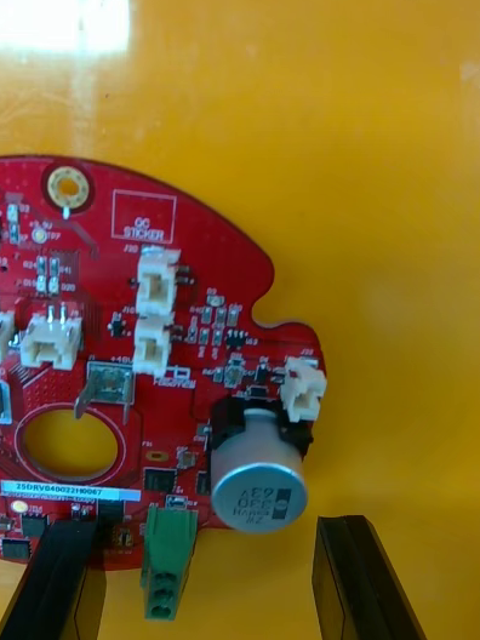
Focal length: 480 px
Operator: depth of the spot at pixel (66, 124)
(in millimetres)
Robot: 77mm
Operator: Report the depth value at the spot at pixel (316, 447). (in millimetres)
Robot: 103mm
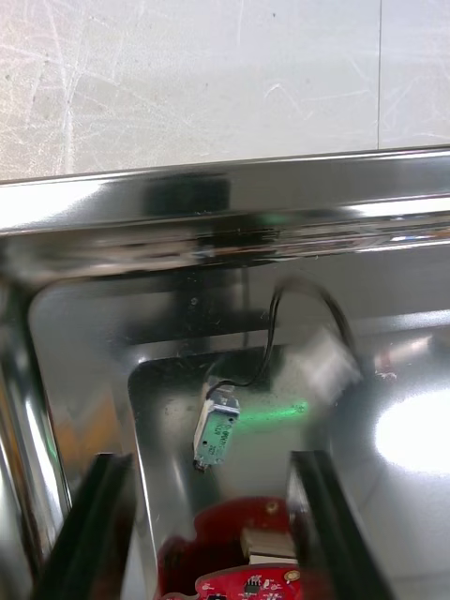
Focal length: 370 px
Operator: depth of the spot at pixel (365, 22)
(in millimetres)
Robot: 107mm
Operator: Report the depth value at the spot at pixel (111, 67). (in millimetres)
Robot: 105mm
